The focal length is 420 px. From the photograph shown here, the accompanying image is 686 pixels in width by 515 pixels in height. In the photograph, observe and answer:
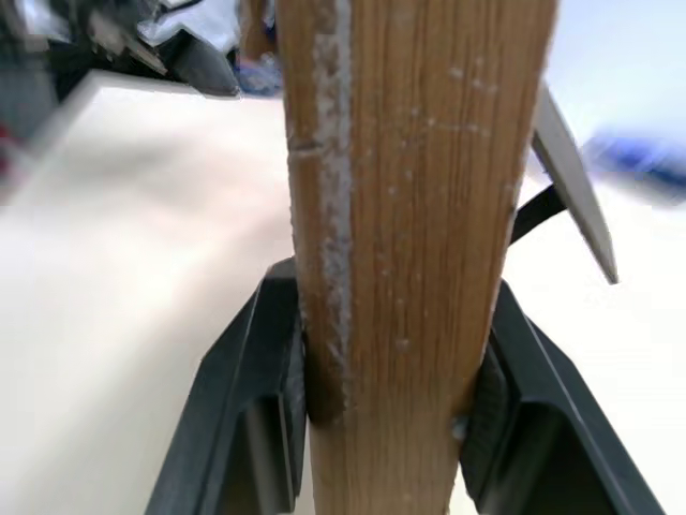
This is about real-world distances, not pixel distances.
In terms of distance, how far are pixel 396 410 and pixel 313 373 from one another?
0.014 m

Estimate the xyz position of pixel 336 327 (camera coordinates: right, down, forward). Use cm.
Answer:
(0.0, 1.0, 6.1)

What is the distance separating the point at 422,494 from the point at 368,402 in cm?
2.8

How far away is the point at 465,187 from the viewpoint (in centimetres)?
5.6

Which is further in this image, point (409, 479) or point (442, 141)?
point (409, 479)

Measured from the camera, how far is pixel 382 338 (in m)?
0.061

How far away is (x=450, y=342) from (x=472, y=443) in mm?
20

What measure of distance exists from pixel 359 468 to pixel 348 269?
4.0cm

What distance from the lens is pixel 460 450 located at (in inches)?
2.85

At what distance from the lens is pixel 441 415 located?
0.222 ft

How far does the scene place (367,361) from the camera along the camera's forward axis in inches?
2.46

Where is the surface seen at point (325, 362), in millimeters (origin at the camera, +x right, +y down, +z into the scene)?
(-2, 16, 64)

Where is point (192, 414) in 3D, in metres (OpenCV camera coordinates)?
(-0.020, 0.021, 0.057)

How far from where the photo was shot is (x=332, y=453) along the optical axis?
73 mm

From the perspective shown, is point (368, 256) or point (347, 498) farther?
point (347, 498)

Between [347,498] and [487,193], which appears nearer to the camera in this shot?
[487,193]

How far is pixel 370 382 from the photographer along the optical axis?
6.4 cm

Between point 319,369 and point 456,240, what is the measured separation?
0.028m

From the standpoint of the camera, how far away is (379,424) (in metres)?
0.068

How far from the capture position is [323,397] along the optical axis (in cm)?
6.7

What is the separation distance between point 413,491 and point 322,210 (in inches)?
2.25
